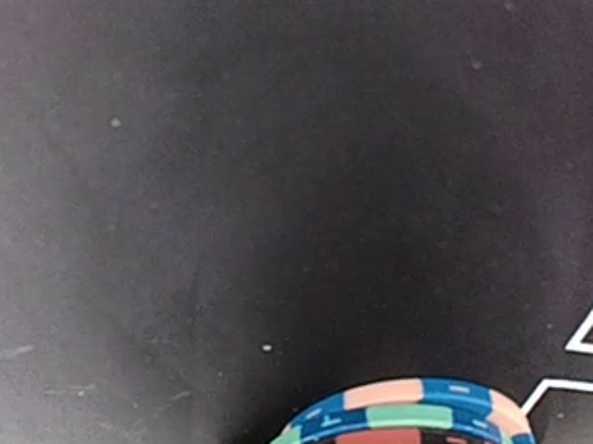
**Question:** How far is the surface at 467,443 located from the surface at 112,320, in centimeters? A rough figure will do. Tell me briefly.
**Answer:** Just about 5 cm.

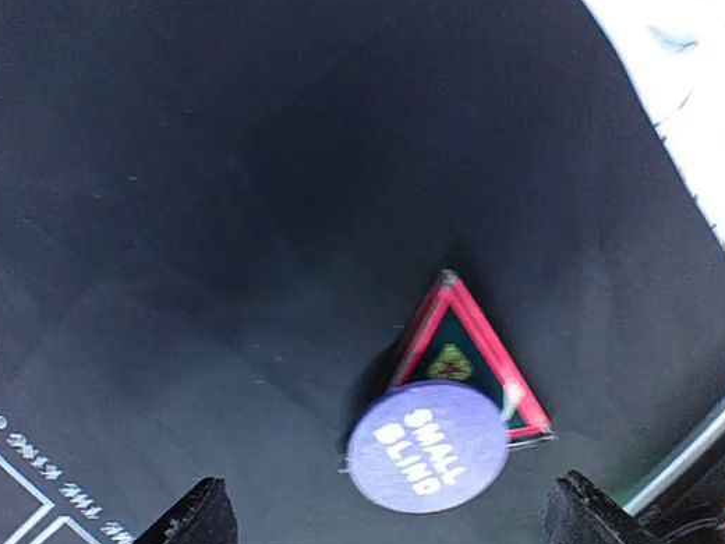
**Question:** How far is the surface at 98,36 located from the surface at 11,370, in centimeters? A rough figure will do. Tell me briefly.
**Answer:** Just about 11 cm.

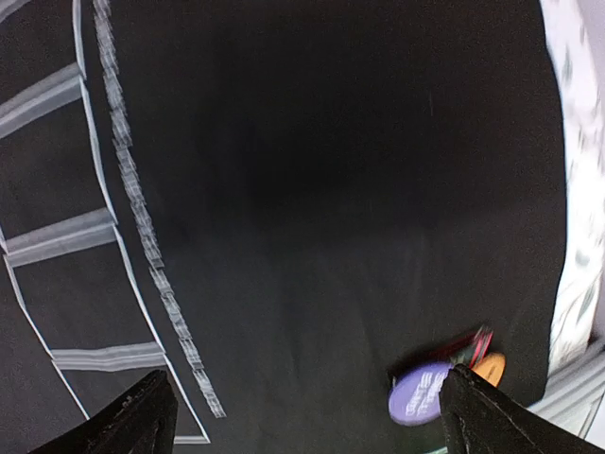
**Question:** How far is the surface at 328,283 located from the surface at 226,419, in centimeters? A rough figure will do. Tell me briefly.
**Answer:** Just about 11 cm.

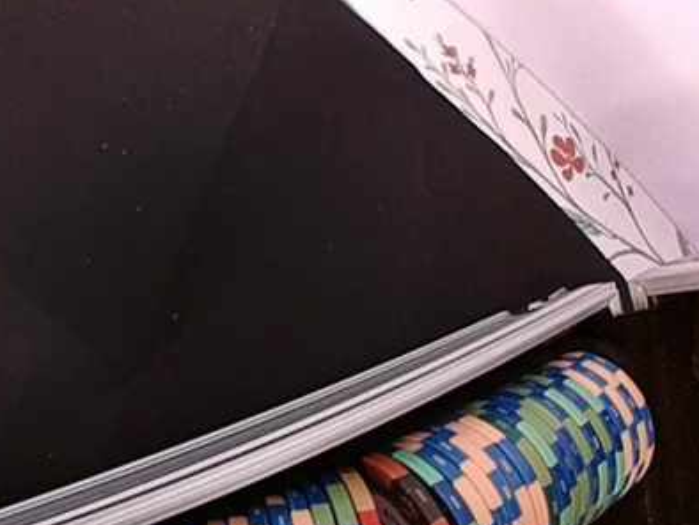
**Question:** How far is the surface at 648,240 located from the surface at 117,385, in centimeters? A rough figure will do. Tell me briefly.
**Answer:** Just about 18 cm.

